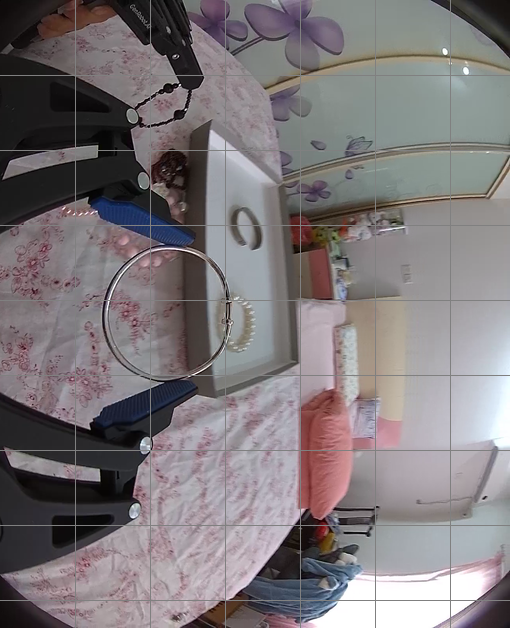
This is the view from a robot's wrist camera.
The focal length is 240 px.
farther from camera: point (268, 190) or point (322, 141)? The farther one is point (322, 141).
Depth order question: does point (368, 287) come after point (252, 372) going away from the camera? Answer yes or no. yes
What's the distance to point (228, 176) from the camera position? Point (228, 176) sits about 30.7 cm away.
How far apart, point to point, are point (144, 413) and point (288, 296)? About 33.8 cm, straight-line.
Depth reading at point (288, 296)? 39.2 cm from the camera.
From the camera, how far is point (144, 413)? About 7.3 cm.
